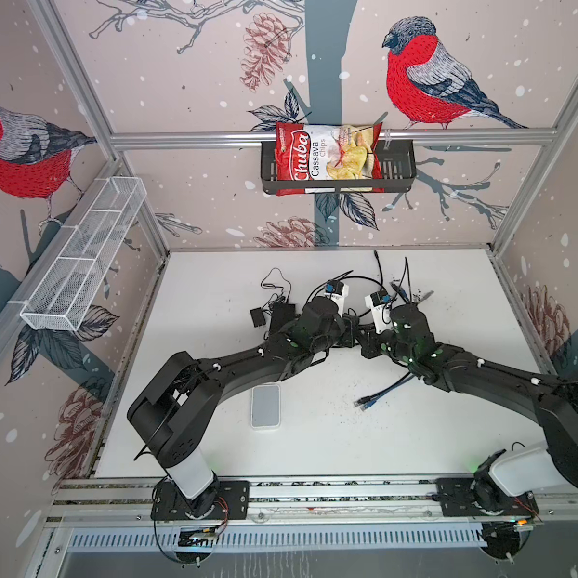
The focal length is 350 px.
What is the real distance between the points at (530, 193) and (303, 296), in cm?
78.1
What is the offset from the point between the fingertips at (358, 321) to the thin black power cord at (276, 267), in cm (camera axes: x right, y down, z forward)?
-23.2, -14.1, 27.6
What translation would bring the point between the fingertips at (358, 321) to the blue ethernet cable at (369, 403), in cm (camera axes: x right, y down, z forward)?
2.8, 20.9, 1.0
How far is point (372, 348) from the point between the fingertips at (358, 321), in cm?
10.4
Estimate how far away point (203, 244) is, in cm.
128.3
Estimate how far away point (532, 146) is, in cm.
101.3
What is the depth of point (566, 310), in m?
0.954
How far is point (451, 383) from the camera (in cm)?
62.0
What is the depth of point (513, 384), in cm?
51.8
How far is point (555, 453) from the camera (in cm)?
46.4
